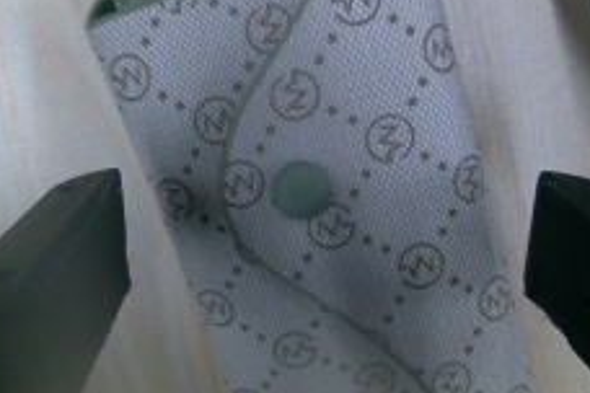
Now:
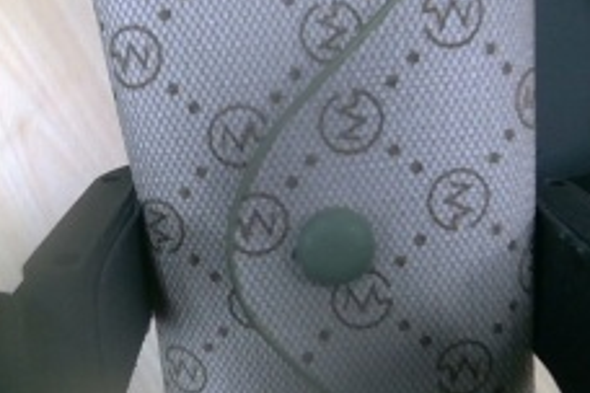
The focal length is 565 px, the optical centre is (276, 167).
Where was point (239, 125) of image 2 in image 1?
moved
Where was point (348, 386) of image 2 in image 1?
moved
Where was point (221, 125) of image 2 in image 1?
moved
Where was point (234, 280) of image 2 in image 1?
moved
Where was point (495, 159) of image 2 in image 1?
moved
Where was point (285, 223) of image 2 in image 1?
moved
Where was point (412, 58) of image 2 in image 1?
moved
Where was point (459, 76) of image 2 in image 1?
moved
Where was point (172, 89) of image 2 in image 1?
moved
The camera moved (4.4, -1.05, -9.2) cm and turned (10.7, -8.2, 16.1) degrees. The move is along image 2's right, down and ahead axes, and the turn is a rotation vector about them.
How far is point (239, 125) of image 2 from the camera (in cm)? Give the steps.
Match in image 1: it moved, so can't triangulate
Depth by eye ~ 7.2 cm
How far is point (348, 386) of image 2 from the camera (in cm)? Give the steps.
Match in image 1: it moved, so can't triangulate
Depth by eye ~ 7.9 cm
